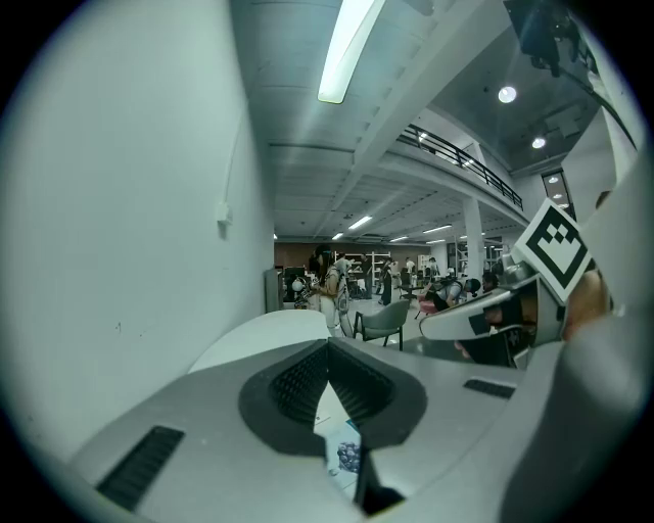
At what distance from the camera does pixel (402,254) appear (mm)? 4790
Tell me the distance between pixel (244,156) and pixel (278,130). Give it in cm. 89.6
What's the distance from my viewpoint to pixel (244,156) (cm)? 85.8
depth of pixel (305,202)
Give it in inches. 134.4
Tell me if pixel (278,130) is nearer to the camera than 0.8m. No.
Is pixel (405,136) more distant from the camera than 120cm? Yes.
